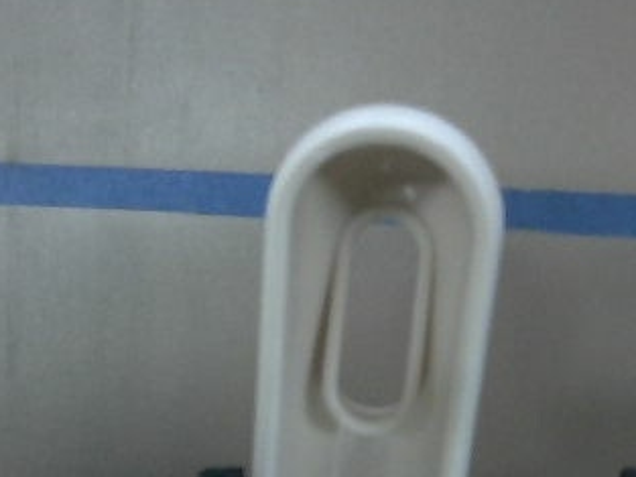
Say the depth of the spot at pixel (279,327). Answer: 0.154 meters
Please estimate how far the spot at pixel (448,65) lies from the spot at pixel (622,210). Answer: 0.051 meters
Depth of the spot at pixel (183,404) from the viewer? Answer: 0.219 meters
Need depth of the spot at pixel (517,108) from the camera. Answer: 0.214 meters
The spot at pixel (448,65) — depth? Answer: 0.217 meters
